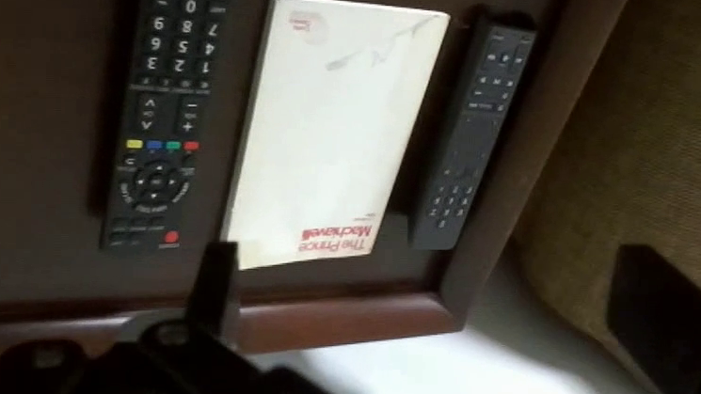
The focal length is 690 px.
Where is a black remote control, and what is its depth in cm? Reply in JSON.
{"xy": [175, 69], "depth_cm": 35.6}
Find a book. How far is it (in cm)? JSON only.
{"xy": [338, 129], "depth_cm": 44.4}
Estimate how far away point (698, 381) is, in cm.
12.8
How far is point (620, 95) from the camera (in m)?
0.644
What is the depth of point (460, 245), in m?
0.548
